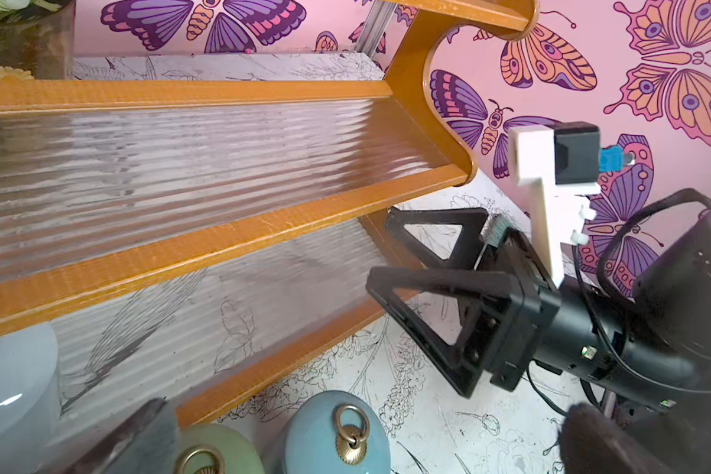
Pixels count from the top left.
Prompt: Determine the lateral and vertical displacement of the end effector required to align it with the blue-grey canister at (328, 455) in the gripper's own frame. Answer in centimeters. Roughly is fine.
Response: Left by 3 cm, then down by 16 cm

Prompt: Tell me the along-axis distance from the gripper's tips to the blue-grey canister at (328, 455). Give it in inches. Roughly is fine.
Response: 4 in

